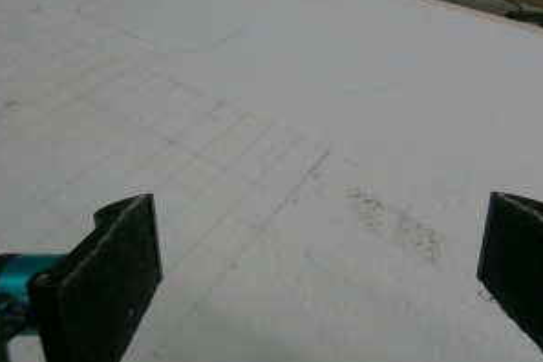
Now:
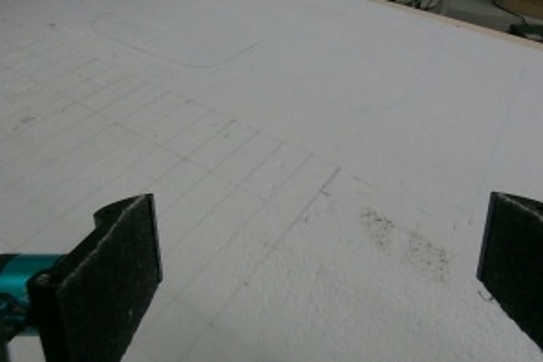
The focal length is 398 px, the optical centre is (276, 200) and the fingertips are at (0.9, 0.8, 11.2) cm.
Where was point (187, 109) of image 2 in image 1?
[175, 93]
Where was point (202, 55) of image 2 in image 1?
[190, 39]
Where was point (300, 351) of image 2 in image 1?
[287, 332]
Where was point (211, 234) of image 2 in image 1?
[197, 217]
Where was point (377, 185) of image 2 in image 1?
[367, 167]
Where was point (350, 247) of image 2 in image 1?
[339, 229]
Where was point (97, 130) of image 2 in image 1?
[83, 114]
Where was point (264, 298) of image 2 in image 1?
[251, 280]
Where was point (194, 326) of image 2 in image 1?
[179, 308]
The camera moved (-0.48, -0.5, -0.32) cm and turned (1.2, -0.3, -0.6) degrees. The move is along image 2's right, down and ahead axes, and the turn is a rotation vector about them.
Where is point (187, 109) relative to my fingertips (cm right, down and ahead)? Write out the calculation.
Match in image 1: (175, 93)
Lens distortion: small
Corrected for the turn = (175, 93) rotated by (-1.2, 0.3, 0.6) degrees = (179, 101)
Parallax in x = 179 − 187 = -8 px, too small to triangulate
Depth by eye ≈ 26.6 cm
Right of the camera = (x − centre x) × depth / focal length = (187 − 276) × 26.6 / 398 = -5.9 cm
Down from the camera = (y − centre y) × depth / focal length = (109 − 200) × 26.6 / 398 = -6.1 cm
Offset = (right, down, depth) − fingertips = (-5.9, -6.1, 26.6) − (0.9, 0.8, 11.2) = (-6.8, -6.9, 15.4) cm
Is that point where the fingertips would close? no
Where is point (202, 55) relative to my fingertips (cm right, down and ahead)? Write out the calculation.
Match in image 1: (190, 39)
Lens distortion: small
Corrected for the turn = (190, 39) rotated by (-1.2, 0.3, 0.6) degrees = (195, 48)
Parallax in x = 195 − 202 = -7 px, too small to triangulate
Depth by eye ≈ 31.7 cm
Right of the camera = (x − centre x) × depth / focal length = (202 − 276) × 31.7 / 398 = -5.9 cm
Down from the camera = (y − centre y) × depth / focal length = (55 − 200) × 31.7 / 398 = -11.5 cm
Offset = (right, down, depth) − fingertips = (-5.9, -11.5, 31.7) − (0.9, 0.8, 11.2) = (-6.8, -12.3, 20.5) cm
Is that point where the fingertips would close? no
